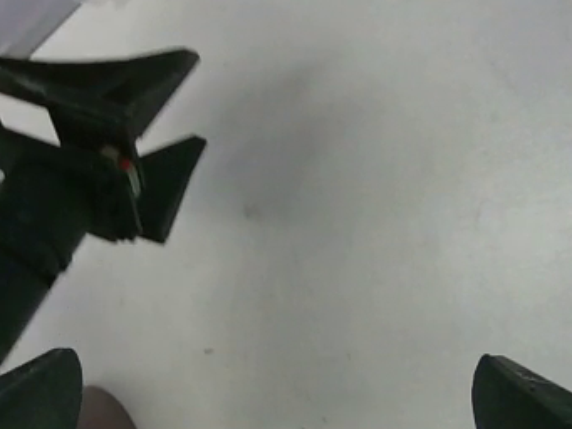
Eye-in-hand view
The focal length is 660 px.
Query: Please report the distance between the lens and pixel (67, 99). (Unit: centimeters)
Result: Roughly 35.4 centimeters from the viewpoint.
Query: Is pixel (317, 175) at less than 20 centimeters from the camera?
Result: No.
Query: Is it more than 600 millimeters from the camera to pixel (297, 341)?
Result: No.
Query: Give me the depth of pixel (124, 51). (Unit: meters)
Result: The depth is 0.614 meters.
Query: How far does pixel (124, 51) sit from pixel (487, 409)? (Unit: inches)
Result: Around 21.6 inches.
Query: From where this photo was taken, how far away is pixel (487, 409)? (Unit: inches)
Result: It's about 5.3 inches away.
